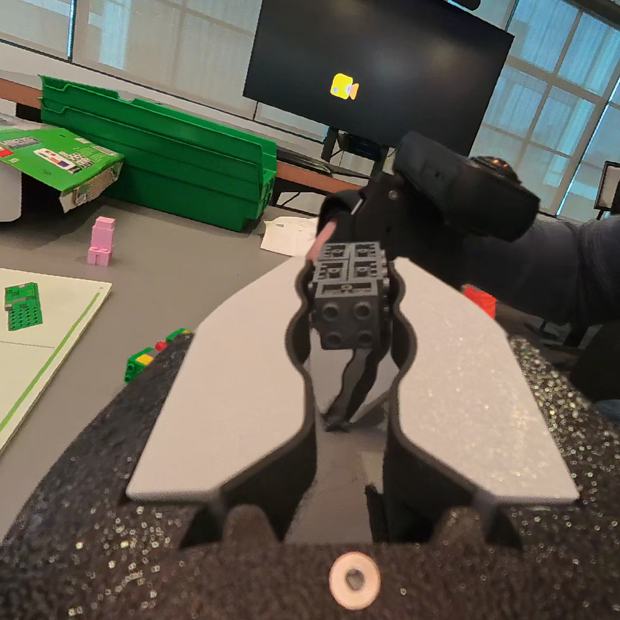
<question>What's farther from the viewpoint: the dark grey block assembly at (348,297) or point (196,69)?</question>
<answer>point (196,69)</answer>
<question>What's farther from the viewpoint: point (183,413) or point (420,31)?</question>
<answer>point (420,31)</answer>
<question>What's farther from the viewpoint: point (413,254) or point (529,15)?</question>
<answer>point (529,15)</answer>
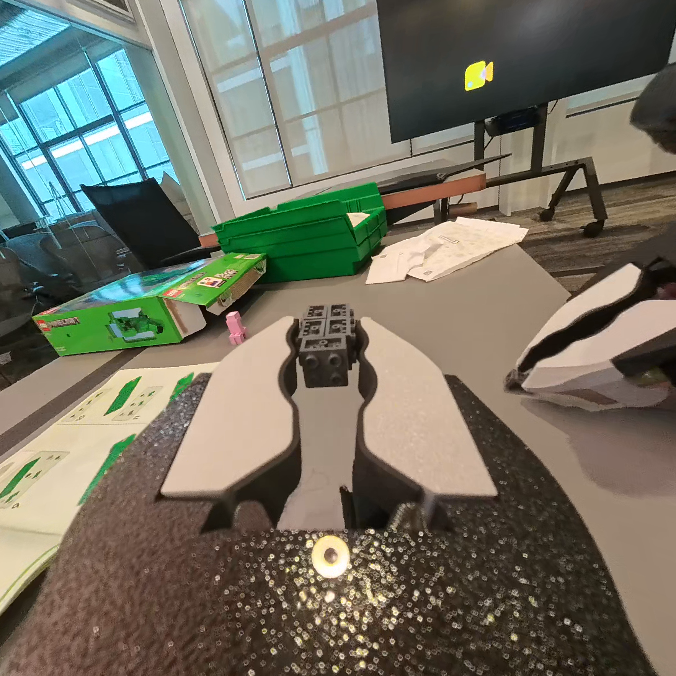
<question>What's farther from the viewpoint: point (37,454) or the box at (126,317)?</question>
<answer>box at (126,317)</answer>
<question>What's farther from the viewpoint: the table at (457,324) or point (619,43)?</question>
<answer>point (619,43)</answer>
<question>What's farther from the viewpoint: point (622,244) or point (81,265)?</question>
<answer>point (81,265)</answer>
